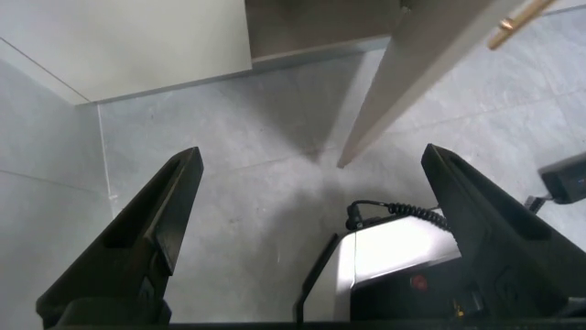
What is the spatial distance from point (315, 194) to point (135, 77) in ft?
1.726

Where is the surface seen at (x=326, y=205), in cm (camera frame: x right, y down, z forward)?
(9.6, 10.3, 83.5)

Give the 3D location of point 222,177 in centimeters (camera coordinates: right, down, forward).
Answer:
(-19.2, 2.4, 82.9)

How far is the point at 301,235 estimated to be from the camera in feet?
2.669

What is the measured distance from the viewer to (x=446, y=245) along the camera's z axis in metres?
0.576

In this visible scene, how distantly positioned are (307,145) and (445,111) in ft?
1.457

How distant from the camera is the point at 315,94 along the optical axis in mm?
893

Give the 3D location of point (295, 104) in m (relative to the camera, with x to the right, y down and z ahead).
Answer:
(0.010, -0.190, 0.883)

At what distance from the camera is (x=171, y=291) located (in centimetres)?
76.3

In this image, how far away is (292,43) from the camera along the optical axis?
31.30 inches

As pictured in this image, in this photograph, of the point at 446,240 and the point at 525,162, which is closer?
the point at 446,240

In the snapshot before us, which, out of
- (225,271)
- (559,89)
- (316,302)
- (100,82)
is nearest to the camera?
(316,302)

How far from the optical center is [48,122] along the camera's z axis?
59.8 cm

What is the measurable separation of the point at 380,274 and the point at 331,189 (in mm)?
328

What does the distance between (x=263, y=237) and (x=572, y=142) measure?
1.004 metres

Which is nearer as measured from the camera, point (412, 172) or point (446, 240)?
point (446, 240)

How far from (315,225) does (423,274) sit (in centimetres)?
32.3

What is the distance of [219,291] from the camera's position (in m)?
0.775

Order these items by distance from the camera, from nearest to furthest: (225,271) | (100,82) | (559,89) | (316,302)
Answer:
(316,302) < (100,82) < (225,271) < (559,89)

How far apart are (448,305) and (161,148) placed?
76.9cm

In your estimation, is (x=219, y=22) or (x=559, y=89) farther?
(x=559, y=89)

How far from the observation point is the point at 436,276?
0.556 metres

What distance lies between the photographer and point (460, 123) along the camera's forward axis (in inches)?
35.96
